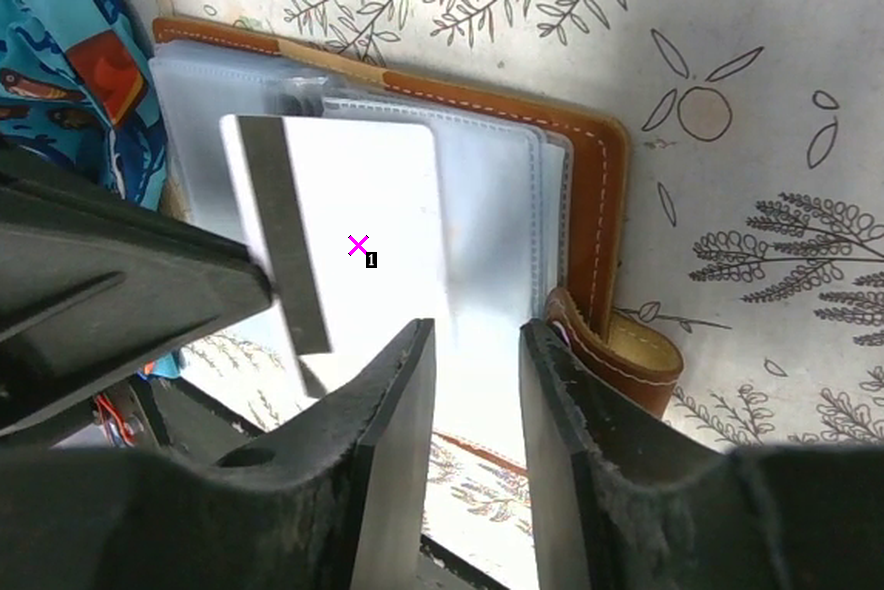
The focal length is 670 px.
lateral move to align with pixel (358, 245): Left by 3 cm
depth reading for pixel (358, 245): 16 cm
